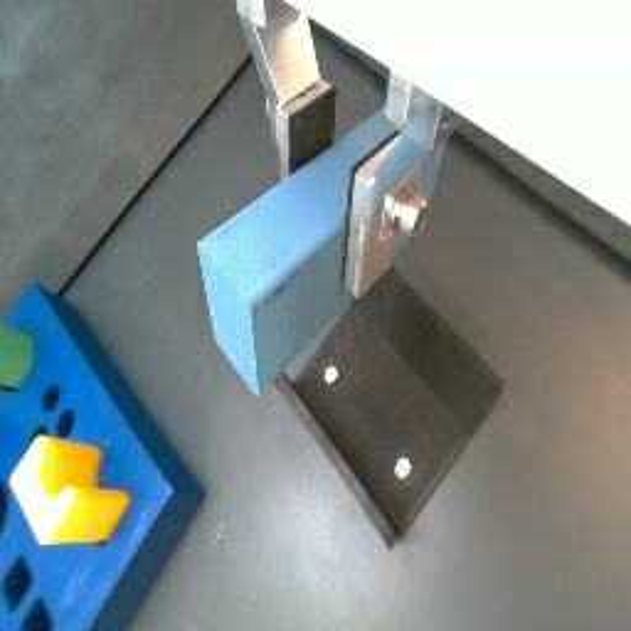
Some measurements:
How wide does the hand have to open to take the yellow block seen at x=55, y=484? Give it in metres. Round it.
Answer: 0.05 metres
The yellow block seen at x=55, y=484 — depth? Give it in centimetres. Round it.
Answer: 26 centimetres
